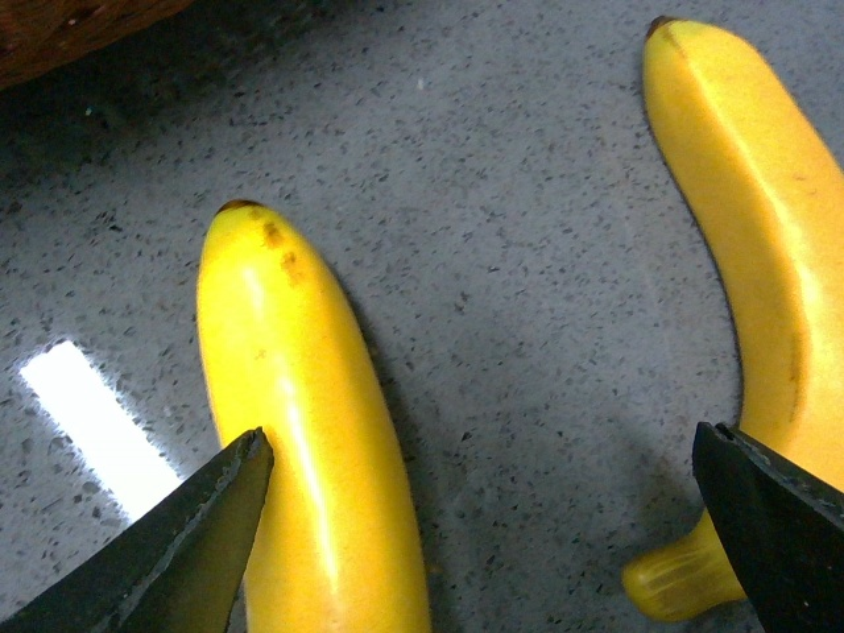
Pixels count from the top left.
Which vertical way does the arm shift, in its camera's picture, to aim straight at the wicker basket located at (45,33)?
up
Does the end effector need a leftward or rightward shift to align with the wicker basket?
left
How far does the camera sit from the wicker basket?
11.7 cm
